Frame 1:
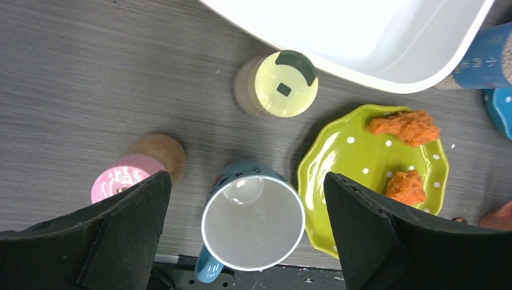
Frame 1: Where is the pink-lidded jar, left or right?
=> Left.
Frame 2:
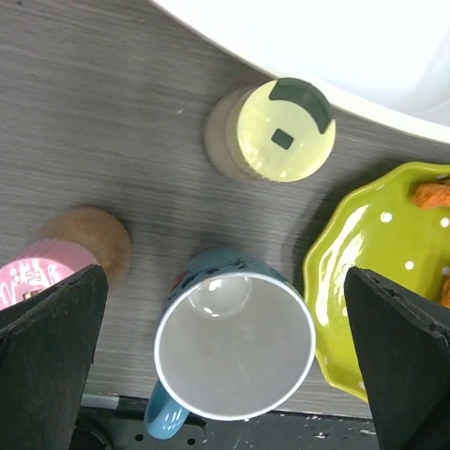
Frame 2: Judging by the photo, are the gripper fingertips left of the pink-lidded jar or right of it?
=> Right.
